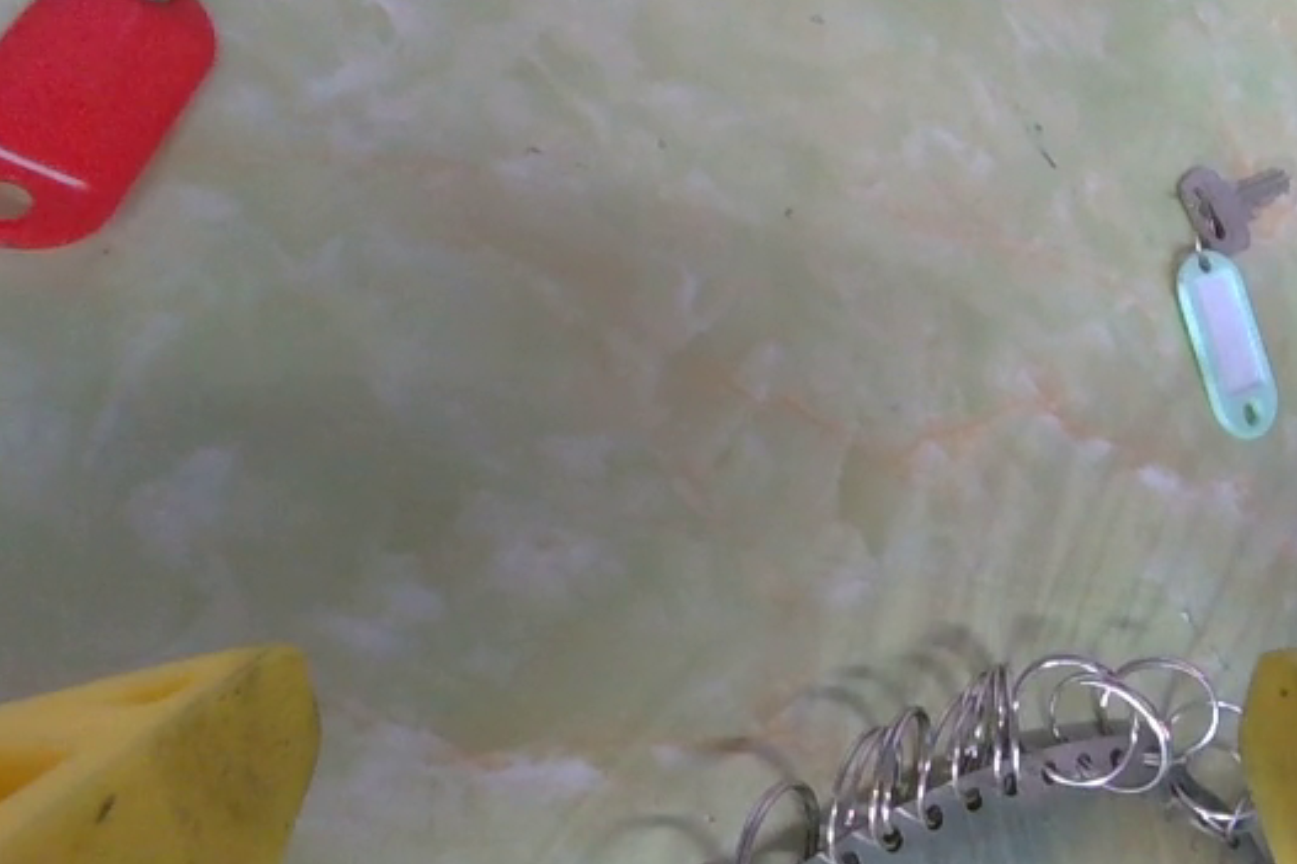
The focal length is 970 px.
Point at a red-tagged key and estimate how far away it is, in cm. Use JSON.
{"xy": [102, 65], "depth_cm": 13.1}
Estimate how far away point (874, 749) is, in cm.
17.0
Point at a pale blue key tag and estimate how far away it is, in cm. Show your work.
Pixel: (1212, 289)
Opposite edges: (1198, 251), (1257, 436)
Size in pixels = sqrt((1257 - 1198)**2 + (436 - 251)**2) = 194 px
Actual size ~ 4.9 cm
Distance = focal length * actual size / size in pixels = 970 * 4.9 / 194 = 24.5 cm
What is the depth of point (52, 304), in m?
0.13
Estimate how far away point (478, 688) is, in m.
0.14
